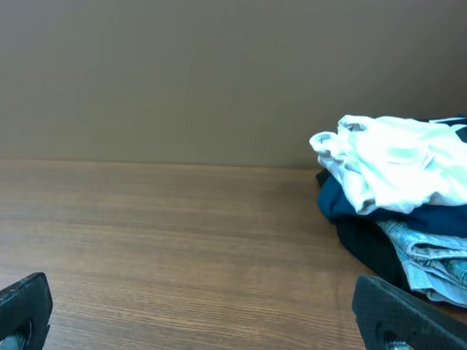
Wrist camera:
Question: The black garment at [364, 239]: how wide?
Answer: To grasp the black garment at [364, 239], the gripper must open about 41mm.

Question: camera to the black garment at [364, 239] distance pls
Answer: The black garment at [364, 239] appears at a camera distance of 369mm.

